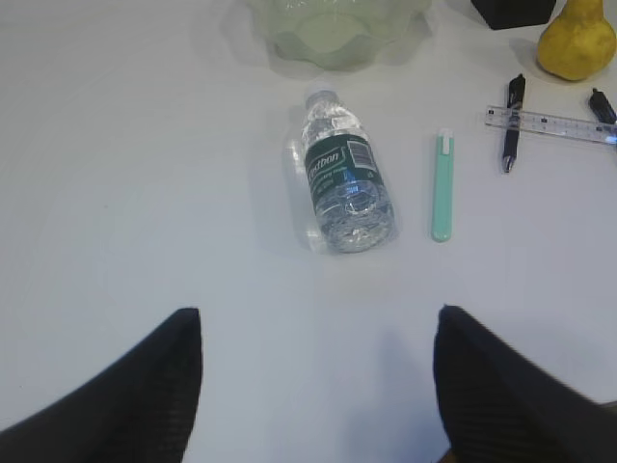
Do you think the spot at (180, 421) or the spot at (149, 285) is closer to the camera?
The closer one is the spot at (180, 421).
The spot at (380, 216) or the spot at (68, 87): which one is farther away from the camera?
That's the spot at (68, 87).
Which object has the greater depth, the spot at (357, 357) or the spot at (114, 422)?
The spot at (357, 357) lies farther out.
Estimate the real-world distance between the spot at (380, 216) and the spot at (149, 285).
The distance is about 19.0 cm.
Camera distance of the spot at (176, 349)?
9.8 cm, roughly.
